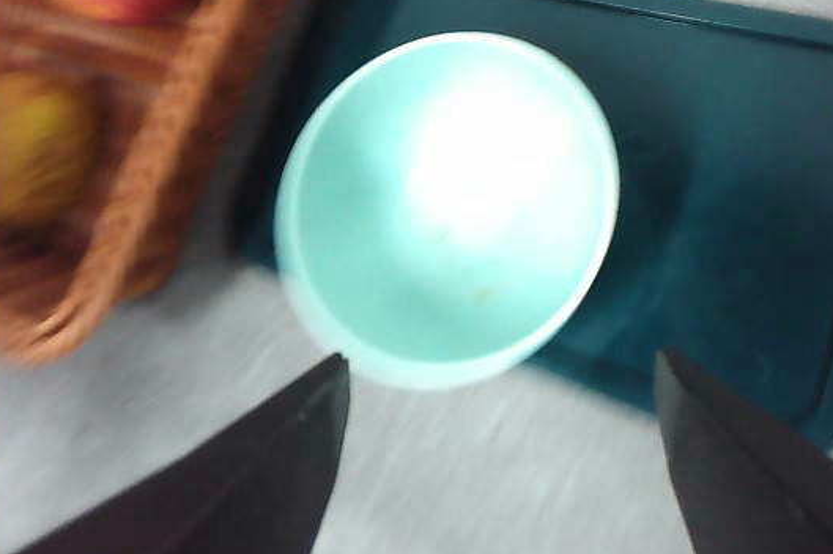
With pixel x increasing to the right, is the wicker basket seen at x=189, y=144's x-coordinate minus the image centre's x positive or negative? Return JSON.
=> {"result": "negative"}
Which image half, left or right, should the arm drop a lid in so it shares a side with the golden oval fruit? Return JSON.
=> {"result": "left"}
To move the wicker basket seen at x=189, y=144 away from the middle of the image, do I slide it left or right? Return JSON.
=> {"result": "left"}
